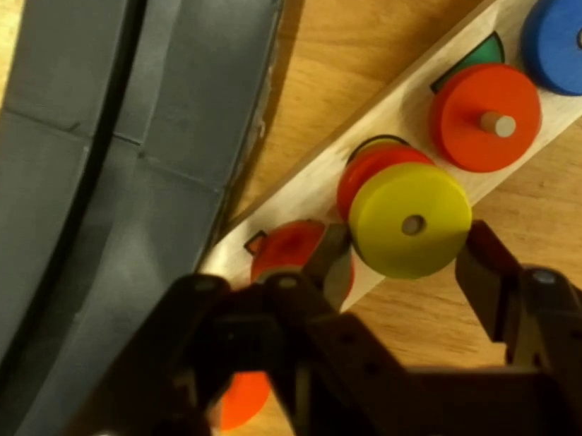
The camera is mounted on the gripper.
**Question:** Does the orange-red disc @ (491, 87) need to move down or up in the image so that it reaches the yellow disc @ (409, 218)?
**Answer:** down

**Question:** Quick one: the orange-red disc @ (491, 87) wider than 2 centimeters? True or false?
**Answer:** true

**Question:** Would you say the yellow disc @ (409, 218) is wider than 1.7 centimeters? True or false?
**Answer:** true

